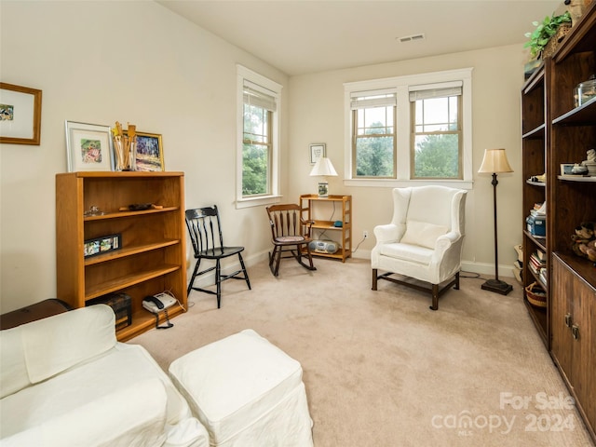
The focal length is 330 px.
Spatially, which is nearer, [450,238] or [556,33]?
[556,33]

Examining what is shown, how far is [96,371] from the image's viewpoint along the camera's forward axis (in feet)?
4.33

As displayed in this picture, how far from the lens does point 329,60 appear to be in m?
4.29

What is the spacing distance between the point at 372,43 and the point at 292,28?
964mm

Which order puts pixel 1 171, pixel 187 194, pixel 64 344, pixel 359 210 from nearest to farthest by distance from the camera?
1. pixel 64 344
2. pixel 1 171
3. pixel 187 194
4. pixel 359 210

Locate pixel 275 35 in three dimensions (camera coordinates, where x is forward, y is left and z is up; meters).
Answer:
(3.54, 0.25, 2.04)

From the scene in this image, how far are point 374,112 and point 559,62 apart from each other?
270 centimetres

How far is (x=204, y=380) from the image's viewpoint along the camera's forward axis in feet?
4.22

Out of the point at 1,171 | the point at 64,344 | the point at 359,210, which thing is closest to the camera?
the point at 64,344

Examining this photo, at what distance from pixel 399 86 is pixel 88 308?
4185mm

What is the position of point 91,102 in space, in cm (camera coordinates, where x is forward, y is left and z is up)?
(239, 152, 89)

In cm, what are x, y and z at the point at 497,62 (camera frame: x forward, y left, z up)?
(376, -230, 185)

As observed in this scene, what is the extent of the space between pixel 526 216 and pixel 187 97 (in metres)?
3.33

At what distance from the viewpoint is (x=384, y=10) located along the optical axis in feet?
9.80

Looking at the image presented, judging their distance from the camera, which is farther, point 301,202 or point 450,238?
point 301,202

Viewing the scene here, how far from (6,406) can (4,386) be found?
0.10 meters

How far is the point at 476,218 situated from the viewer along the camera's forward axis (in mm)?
3986

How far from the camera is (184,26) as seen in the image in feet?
10.3

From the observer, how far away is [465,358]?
2129 mm

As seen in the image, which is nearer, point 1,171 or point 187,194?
point 1,171

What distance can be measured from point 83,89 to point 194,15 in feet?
4.51

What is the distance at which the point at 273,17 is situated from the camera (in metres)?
3.11

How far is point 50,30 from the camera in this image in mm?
2137
